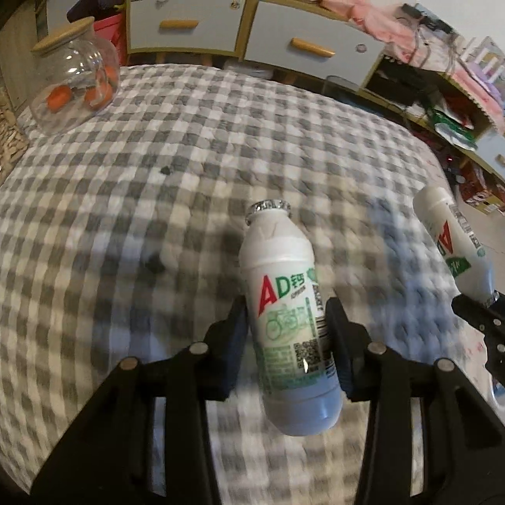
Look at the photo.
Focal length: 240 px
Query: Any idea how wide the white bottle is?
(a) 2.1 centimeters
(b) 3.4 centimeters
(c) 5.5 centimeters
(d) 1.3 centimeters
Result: b
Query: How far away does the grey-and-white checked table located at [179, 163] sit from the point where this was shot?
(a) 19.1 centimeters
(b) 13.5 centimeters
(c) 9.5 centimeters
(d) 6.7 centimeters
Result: a
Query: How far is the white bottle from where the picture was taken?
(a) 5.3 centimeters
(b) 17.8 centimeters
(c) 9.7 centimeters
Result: c
